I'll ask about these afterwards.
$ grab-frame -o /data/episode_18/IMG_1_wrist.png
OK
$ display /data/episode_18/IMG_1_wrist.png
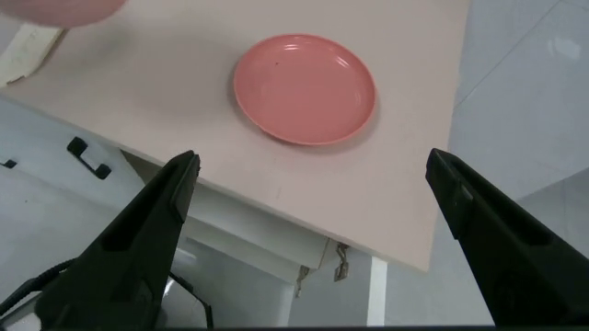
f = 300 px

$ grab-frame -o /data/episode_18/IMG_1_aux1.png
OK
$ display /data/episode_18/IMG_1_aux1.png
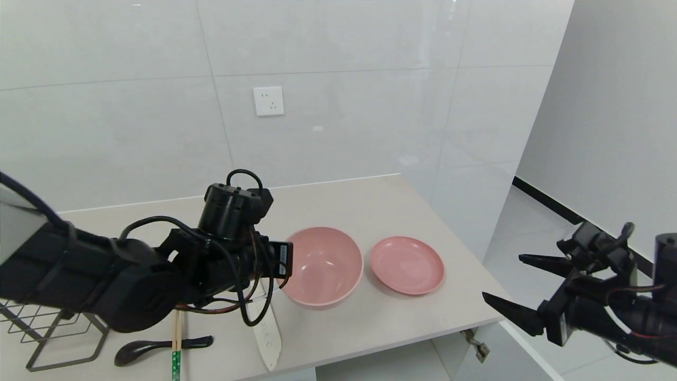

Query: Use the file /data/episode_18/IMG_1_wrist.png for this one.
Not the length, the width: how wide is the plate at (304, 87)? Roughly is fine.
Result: That'd be about 166 millimetres.
